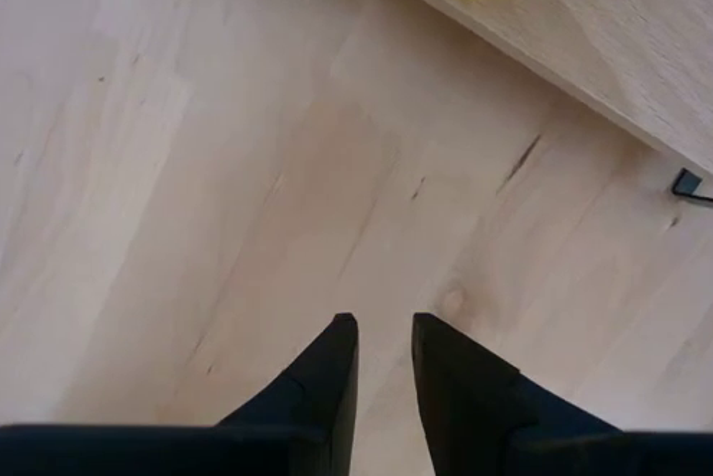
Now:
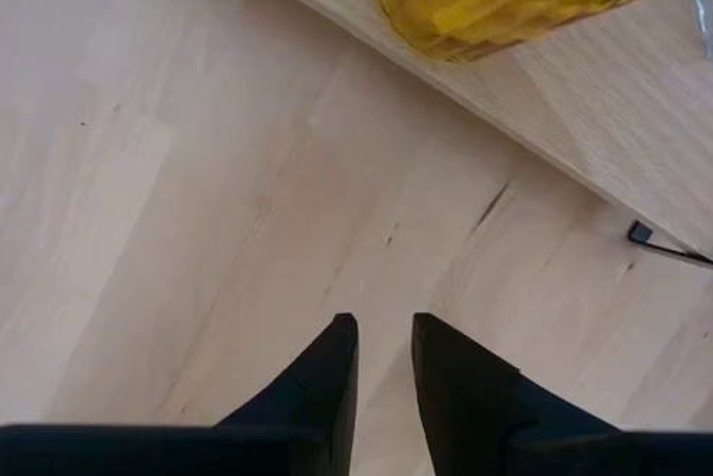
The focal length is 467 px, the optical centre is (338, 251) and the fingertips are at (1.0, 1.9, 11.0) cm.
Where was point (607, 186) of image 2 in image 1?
[652, 128]
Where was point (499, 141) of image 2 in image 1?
[533, 89]
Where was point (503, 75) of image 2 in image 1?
[540, 9]
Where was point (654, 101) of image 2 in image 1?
[706, 30]
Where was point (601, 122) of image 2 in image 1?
[646, 57]
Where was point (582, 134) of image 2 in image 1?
[625, 71]
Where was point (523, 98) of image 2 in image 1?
[561, 34]
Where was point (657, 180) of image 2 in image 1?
[709, 121]
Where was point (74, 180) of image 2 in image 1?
[94, 139]
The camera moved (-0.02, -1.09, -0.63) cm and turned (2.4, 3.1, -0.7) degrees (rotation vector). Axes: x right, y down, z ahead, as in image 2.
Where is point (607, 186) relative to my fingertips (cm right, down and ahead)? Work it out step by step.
Same point in image 1: (652, 128)
Lens distortion: small
With the camera's turn undone = (652, 128) rotated by (-2.4, -3.1, 0.7) degrees = (615, 156)
Shift in y = 156 − 186 = -30 px
Pixels from centre = 156 − 251 = -95 px
Depth = (focal length × move down − pixels from centre × move ahead) ÷ shift = (467 × (-1.09) − (-95) × (-0.63)) ÷ (-30) = (-509.03 − 59.85) ÷ (-30) = -568.88 ÷ (-30) = 19.0 cm
Right of the camera = (x − centre x) × depth ÷ focal length = (607 − 338) × 19.0 ÷ 467 = 10.9 cm
Down from the camera = (y − centre y) × depth ÷ focal length = (186 − 251) × 19.0 ÷ 467 = -2.6 cm
Offset = (right, down, depth) − fingertips = (10.9, -2.6, 19.0) − (1.0, 1.9, 11.0) = (9.9, -4.5, 8.0) cm
Would closing now pinch that exact spot? no
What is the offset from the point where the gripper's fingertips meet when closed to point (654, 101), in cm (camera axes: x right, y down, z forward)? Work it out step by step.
Same point in image 1: (706, 30)
Lens distortion: small
With the camera's turn undone = (706, 30) rotated by (-2.4, -3.1, 0.7) degrees = (663, 66)
Shift in y = 66 − 101 = -35 px
Pixels from centre = 66 − 251 = -185 px
Depth = (focal length × move down − pixels from centre × move ahead) ÷ shift = (467 × (-1.09) − (-185) × (-0.63)) ÷ (-35) = (-509.03 − 116.55) ÷ (-35) = -625.58 ÷ (-35) = 17.9 cm
Right of the camera ≈ 12.3 cm
Down from the camera ≈ -5.8 cm
Offset = (right, down, depth) − fingertips = (12.3, -5.8, 17.9) − (1.0, 1.9, 11.0) = (11.3, -7.7, 6.9) cm
Would closing now pinch that exact spot? no
